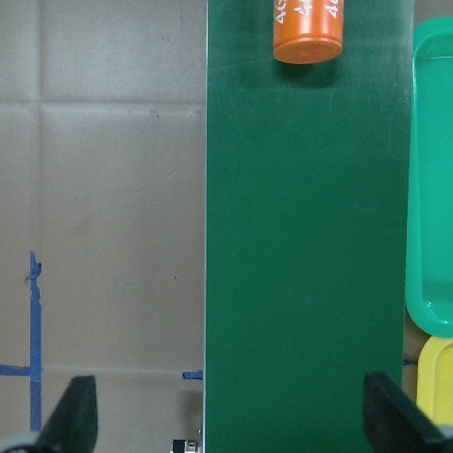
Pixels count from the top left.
Operator: From this vantage point, how far off is the orange cylinder? I need it in mm.
Robot: 274
Operator: To center the gripper's aim on the orange cylinder, which vertical direction in the camera picture?
Robot: up
Operator: State the lateral offset of the orange cylinder with respect to the gripper tips. I need it in mm.
Robot: right 58
